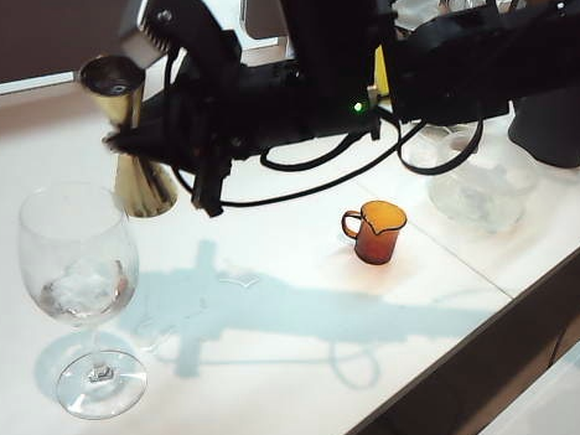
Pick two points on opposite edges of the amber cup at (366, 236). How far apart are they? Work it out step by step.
True span ≈ 7.5 cm
Edge pixels: (358, 256), (381, 201)
Apparent span = √((381 − 358)² + (256 − 201)²) = 60 px
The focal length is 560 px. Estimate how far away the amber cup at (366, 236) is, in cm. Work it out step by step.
Distance from the camera = focal length × true span / apparent span = 560 × 7.5 / 60 = 70.0 cm
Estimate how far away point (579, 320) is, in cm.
181.3
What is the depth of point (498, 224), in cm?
81.0
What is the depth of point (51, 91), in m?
0.833
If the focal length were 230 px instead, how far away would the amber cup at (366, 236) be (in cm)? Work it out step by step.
Distance from the camera = focal length × true span / apparent span = 230 × 7.5 / 60 = 28.8 cm
